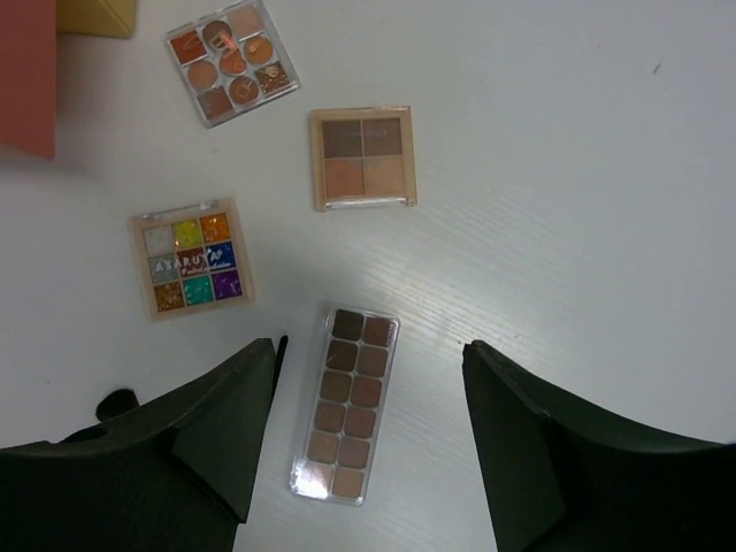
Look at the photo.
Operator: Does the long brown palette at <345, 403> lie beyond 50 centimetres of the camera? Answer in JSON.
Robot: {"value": false}
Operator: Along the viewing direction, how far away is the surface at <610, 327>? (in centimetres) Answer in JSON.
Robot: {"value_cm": 32.1}
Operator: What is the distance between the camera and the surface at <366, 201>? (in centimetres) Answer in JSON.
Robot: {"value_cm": 30.7}
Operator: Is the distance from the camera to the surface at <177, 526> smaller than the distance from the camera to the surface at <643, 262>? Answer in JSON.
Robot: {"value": true}
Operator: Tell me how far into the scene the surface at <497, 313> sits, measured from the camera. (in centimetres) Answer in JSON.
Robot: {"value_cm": 31.5}
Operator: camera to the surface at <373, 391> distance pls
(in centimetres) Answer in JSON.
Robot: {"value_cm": 30.6}
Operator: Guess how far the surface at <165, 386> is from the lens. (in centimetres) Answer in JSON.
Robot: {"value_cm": 30.0}
